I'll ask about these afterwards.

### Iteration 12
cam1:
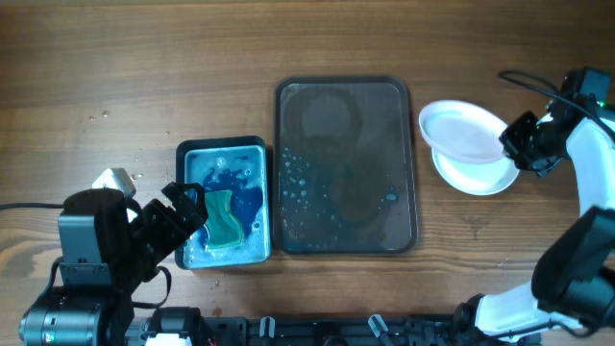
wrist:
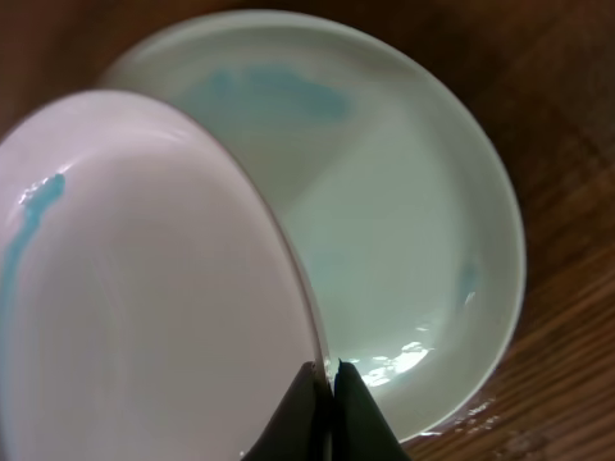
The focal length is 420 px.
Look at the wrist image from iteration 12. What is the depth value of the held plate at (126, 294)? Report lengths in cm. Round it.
13

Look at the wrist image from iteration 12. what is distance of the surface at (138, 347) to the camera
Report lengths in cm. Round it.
12


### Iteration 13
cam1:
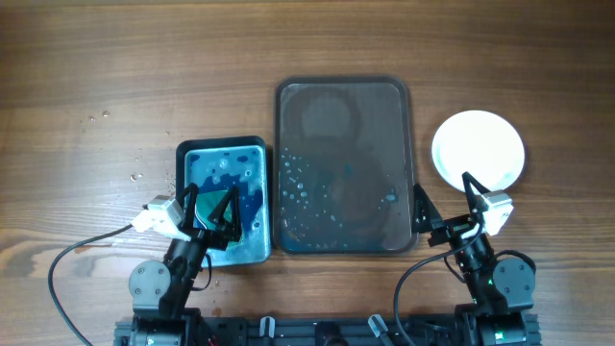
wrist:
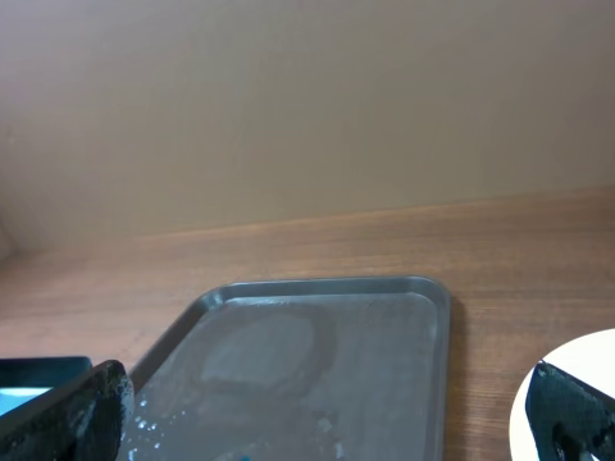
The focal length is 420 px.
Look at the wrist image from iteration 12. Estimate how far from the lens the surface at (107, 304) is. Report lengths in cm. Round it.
13

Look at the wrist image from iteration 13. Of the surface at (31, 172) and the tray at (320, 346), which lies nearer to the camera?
tray at (320, 346)

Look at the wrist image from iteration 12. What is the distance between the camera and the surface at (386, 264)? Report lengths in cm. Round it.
17

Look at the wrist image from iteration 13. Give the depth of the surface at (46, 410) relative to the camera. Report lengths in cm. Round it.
7

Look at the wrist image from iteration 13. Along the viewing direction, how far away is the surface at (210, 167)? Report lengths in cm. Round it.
70

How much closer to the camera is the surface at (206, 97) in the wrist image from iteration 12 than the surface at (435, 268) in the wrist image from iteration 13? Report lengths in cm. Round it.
29

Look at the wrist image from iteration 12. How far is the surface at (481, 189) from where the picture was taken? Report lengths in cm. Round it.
15

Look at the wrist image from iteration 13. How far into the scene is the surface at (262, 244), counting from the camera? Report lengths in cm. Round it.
64

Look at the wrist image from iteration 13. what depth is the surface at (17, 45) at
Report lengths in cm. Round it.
71

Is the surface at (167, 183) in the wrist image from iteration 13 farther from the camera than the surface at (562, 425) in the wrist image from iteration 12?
Yes.

